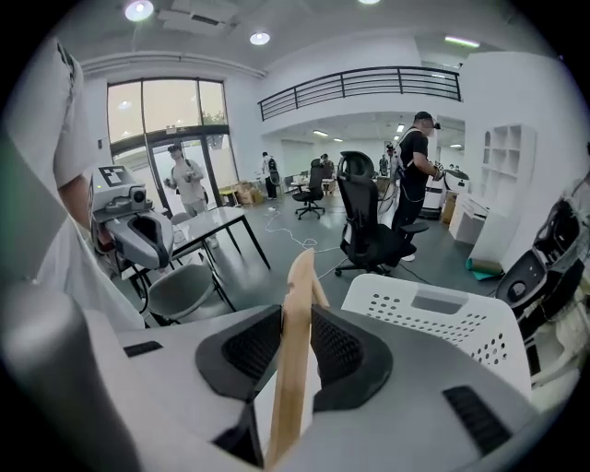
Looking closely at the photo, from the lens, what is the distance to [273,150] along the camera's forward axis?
4.962 metres

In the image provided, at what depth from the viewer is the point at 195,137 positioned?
118.03 inches

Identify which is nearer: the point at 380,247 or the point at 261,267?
the point at 380,247

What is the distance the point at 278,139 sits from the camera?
16.424 feet

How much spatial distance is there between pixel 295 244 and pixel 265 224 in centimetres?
105.9

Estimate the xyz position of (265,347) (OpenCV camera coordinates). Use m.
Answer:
(-0.021, 0.074, 0.079)

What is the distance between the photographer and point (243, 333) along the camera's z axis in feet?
0.214

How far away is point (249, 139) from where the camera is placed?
410.1cm

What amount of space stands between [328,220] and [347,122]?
10.940ft

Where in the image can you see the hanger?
(300, 282)

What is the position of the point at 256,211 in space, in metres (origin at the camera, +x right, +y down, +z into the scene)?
(-1.064, -0.681, 3.621)

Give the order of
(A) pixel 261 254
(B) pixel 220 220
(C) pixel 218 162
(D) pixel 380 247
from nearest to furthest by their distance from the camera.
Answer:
(D) pixel 380 247
(B) pixel 220 220
(A) pixel 261 254
(C) pixel 218 162

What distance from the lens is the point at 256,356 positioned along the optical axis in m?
0.071

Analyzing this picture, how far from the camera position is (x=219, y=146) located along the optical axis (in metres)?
3.696

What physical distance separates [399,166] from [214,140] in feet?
16.119

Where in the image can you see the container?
(443, 323)

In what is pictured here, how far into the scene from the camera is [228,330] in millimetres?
64

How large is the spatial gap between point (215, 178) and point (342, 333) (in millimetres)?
5003

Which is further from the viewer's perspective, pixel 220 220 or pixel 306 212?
pixel 306 212
